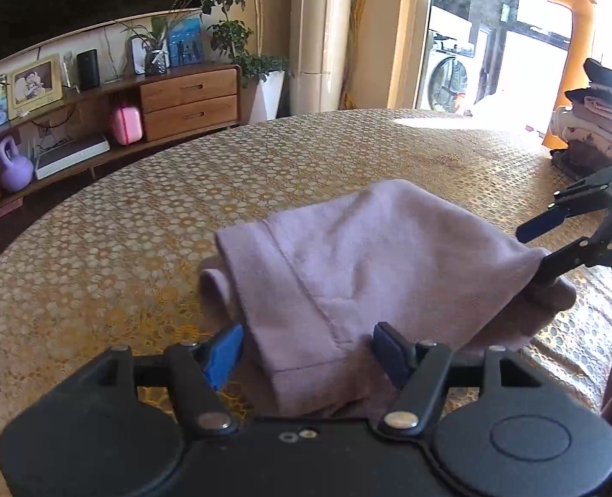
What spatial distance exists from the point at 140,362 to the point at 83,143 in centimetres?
164.4

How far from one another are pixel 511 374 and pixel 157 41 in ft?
5.354

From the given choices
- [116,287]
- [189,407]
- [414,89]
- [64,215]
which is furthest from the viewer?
[414,89]

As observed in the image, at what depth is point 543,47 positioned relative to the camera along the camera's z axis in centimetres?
170.5

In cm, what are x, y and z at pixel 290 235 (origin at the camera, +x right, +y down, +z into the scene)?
(-1.0, -0.9, 21.8)

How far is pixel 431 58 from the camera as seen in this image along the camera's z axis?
157.9 centimetres

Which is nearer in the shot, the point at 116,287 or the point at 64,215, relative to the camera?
the point at 116,287

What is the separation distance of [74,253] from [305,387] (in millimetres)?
283

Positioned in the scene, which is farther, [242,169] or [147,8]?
[147,8]

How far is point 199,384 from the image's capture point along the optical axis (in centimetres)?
7.6

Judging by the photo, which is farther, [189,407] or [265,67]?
[265,67]

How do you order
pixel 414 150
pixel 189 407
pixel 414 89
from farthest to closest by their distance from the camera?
1. pixel 414 89
2. pixel 414 150
3. pixel 189 407

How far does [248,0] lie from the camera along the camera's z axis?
1.297 metres

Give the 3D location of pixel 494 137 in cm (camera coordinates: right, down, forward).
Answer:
(48.1, -28.7, 67.6)

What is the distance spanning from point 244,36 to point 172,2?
45.0 centimetres

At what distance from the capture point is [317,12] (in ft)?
4.490

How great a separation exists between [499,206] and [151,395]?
46.4 cm

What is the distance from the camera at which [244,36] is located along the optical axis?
55.58 inches

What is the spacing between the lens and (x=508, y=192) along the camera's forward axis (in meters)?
0.435

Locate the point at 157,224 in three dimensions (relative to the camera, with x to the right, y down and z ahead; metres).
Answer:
(-0.158, -0.026, 0.313)

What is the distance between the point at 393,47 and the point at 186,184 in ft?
5.414

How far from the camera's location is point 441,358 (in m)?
0.089

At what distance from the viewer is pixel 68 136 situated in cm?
125.5
